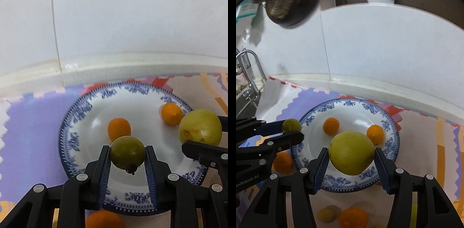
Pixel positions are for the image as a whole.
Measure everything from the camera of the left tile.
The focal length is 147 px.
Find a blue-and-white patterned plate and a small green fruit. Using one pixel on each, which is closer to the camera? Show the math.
Blue-and-white patterned plate: pixel (78, 114), depth ≈ 21.3 cm
Small green fruit: pixel (127, 152), depth ≈ 10.2 cm
Comparison: 10.2 < 21.3
Closer: small green fruit
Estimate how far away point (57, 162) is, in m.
0.17
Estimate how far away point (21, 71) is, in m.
0.21
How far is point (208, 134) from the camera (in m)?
0.13
